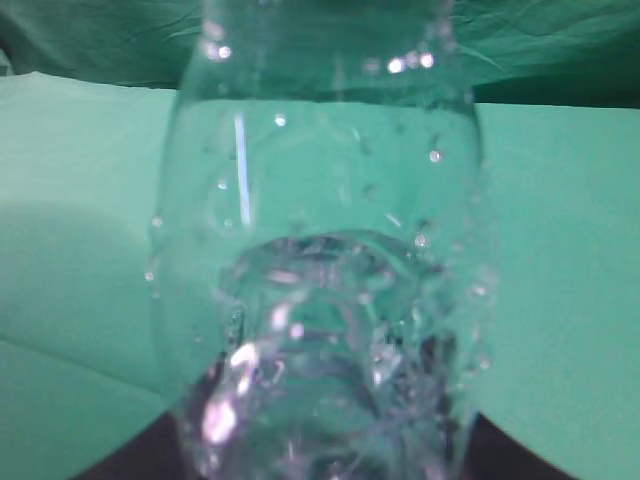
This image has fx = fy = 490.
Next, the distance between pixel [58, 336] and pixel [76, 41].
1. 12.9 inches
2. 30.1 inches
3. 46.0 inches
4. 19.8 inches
4
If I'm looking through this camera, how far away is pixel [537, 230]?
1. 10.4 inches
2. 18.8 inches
1
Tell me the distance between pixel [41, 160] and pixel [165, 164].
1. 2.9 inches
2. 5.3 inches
2
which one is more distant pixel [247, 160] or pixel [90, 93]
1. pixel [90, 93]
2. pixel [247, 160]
1
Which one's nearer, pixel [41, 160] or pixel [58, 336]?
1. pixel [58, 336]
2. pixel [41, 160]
1
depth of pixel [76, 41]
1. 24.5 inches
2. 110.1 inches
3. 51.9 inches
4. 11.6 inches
1
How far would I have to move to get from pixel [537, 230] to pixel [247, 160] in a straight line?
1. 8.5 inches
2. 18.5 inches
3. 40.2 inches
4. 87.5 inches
1
